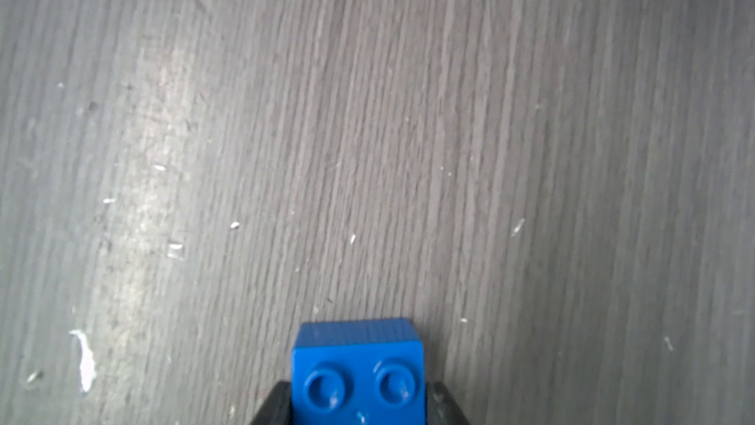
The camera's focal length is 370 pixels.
gripper tip distance to the small blue lego brick at pixel [359, 417]:
11 millimeters
